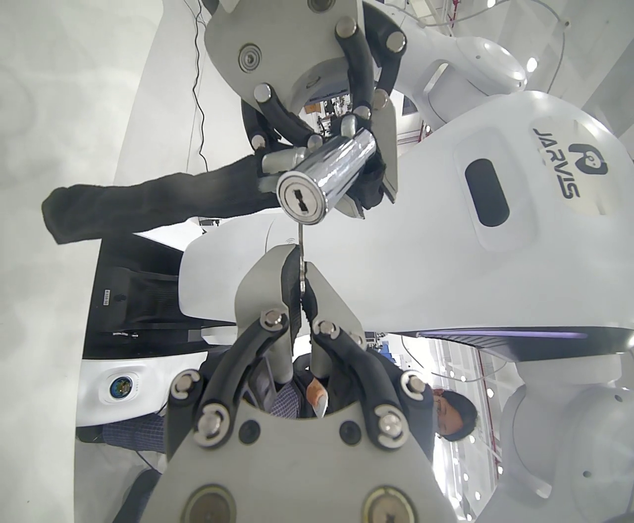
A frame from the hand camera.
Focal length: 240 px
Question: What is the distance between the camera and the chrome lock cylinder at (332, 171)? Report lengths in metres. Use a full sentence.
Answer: In this image, the depth of the chrome lock cylinder at (332, 171) is roughly 0.077 m.

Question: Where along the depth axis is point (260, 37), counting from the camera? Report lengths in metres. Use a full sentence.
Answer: The distance between the lens and point (260, 37) is 0.099 m.

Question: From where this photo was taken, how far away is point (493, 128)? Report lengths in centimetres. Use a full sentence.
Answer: The estimated depth of point (493, 128) from the camera is 21.0 cm.

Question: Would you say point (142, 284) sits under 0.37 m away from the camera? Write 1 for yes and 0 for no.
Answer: 0

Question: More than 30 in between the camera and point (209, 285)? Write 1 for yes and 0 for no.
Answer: 0

